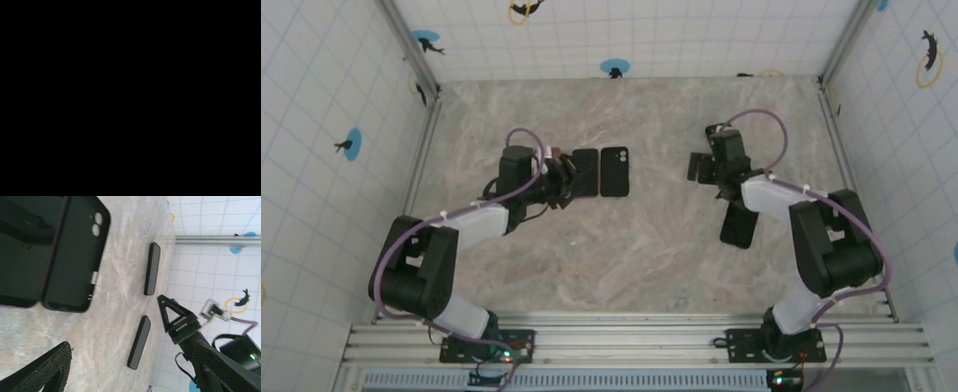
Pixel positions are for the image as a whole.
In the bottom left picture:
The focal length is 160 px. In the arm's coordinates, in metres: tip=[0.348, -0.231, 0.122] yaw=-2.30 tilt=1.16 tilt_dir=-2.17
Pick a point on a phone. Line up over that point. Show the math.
Phone: at (20, 249)
Where the gripper would land: (12, 315)
Offset right in the picture ≈ 0.016 m
Offset up in the picture ≈ 0.054 m
Picture right, in the arm's axes = (cos(yaw), sin(yaw)) = (cos(-2.30), sin(-2.30)) = (-0.666, -0.746)
Picture up, in the arm's axes = (-sin(yaw), cos(yaw)) = (0.746, -0.666)
Move = offset right × picture right + offset up × picture up = 0.016 × (-0.666, -0.746) + 0.054 × (0.746, -0.666) = (0.030, -0.048) m
New position = tip + move = (0.348, -0.231) + (0.030, -0.048) = (0.378, -0.279) m
Length of the move = √(0.030² + (-0.048)²) = 0.057 m
Already lined up (within 0.02 m)? 0.057 ≥ 0.02, so no
